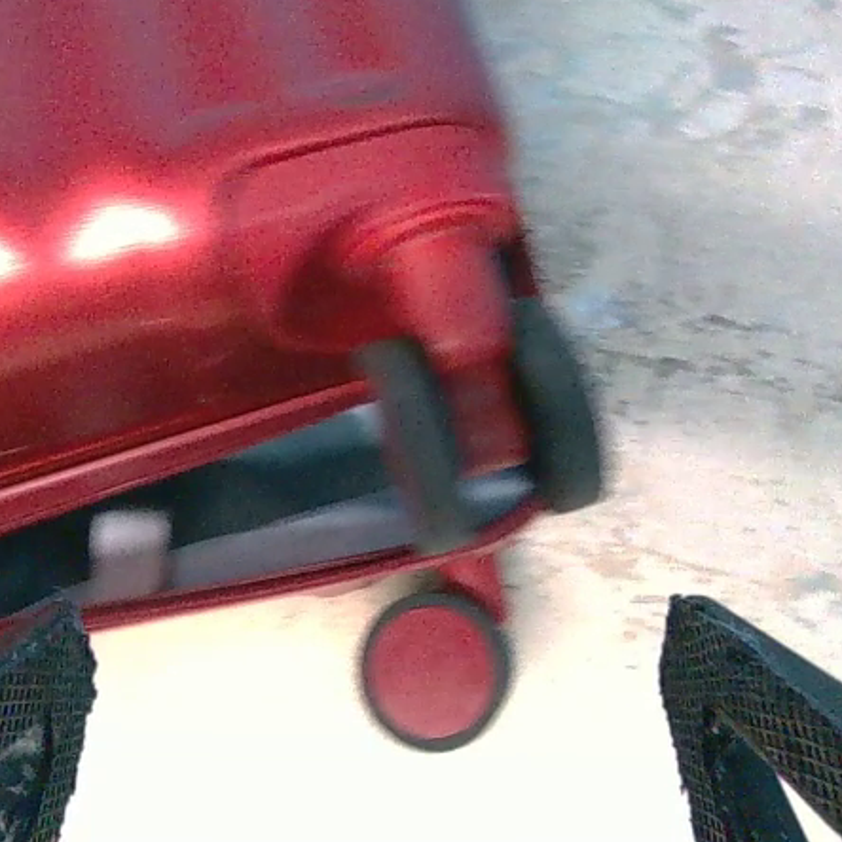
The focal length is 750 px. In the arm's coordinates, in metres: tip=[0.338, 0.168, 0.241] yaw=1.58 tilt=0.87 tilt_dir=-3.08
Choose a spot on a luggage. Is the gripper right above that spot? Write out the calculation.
Luggage: pixel (42, 162)
Where the gripper would land: (412, 668)
Gap right in the picture ≈ -0.071 m
Gap up in the picture ≈ 0.098 m
Picture right, in the arm's axes = (cos(yaw), sin(yaw)) = (cos(1.58), sin(1.58)) = (-0.009, 1.000)
Picture up, in the arm's axes = (-sin(yaw), cos(yaw)) = (-1.000, -0.009)
Move = gap right × picture right + gap up × picture up = -0.071 × (-0.009, 1.000) + 0.098 × (-1.000, -0.009) = (-0.097, -0.072) m
New position = tip + move = (0.338, 0.168) + (-0.097, -0.072) = (0.241, 0.096) m
Length of the move = √((-0.097)² + (-0.072)²) = 0.121 m
Lined up (within 0.02 m)? 0.121 ≥ 0.02, so no
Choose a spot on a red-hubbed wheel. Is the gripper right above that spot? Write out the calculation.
Red-hubbed wheel: pixel (435, 670)
Where the gripper would land: (412, 668)
Gap right in the picture ≈ 0.008 m
Gap up in the picture ≈ -0.001 m
Picture right, in the arm's axes = (cos(yaw), sin(yaw)) = (cos(1.58), sin(1.58)) = (-0.009, 1.000)
Picture up, in the arm's axes = (-sin(yaw), cos(yaw)) = (-1.000, -0.009)
Move = gap right × picture right + gap up × picture up = 0.008 × (-0.009, 1.000) + (-0.001) × (-1.000, -0.009) = (0.001, 0.008) m
New position = tip + move = (0.338, 0.168) + (0.001, 0.008) = (0.339, 0.176) m
Length of the move = √(0.001² + 0.008²) = 0.008 m
Lined up (within 0.02 m)? 0.008 < 0.02, so yes
